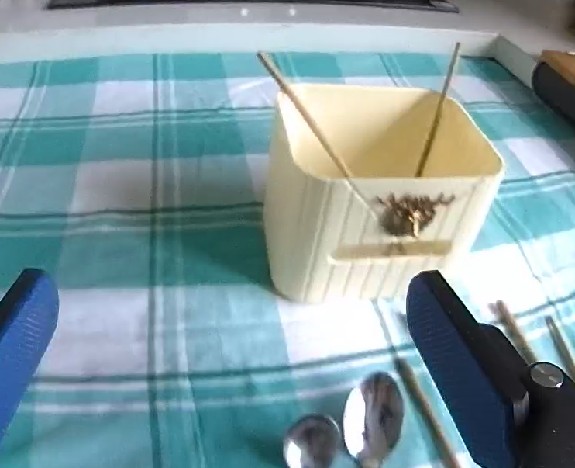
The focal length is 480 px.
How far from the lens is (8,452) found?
0.250 meters

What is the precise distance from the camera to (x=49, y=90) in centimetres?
55.4

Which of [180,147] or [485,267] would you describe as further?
[180,147]

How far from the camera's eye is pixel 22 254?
1.206ft

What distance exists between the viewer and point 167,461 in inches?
10.73

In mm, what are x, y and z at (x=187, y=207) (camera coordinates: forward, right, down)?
(438, -93, -24)

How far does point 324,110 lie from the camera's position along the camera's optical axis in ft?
1.278

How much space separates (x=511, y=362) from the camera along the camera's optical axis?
0.085 meters

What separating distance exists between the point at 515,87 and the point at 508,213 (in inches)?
13.90

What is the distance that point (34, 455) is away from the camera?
253 mm

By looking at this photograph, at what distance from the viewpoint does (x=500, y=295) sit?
403 mm

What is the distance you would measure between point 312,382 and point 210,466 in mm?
94

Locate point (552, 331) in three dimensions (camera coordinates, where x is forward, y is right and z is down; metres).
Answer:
(0.375, 0.235, 0.096)

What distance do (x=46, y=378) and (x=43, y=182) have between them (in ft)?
0.732

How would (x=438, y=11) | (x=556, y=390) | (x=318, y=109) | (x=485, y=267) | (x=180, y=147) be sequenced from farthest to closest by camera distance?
(x=438, y=11), (x=180, y=147), (x=485, y=267), (x=318, y=109), (x=556, y=390)

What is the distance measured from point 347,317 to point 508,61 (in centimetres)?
61.9

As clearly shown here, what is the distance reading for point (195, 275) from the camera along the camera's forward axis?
383 mm

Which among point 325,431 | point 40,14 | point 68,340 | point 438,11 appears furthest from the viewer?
point 438,11

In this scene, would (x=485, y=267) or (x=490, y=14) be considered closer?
(x=485, y=267)

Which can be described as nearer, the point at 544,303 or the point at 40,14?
the point at 544,303

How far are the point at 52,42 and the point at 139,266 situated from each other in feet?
1.369

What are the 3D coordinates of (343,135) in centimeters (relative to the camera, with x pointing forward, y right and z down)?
(40.4, 4.9, -8.3)

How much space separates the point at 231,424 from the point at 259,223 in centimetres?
19.5
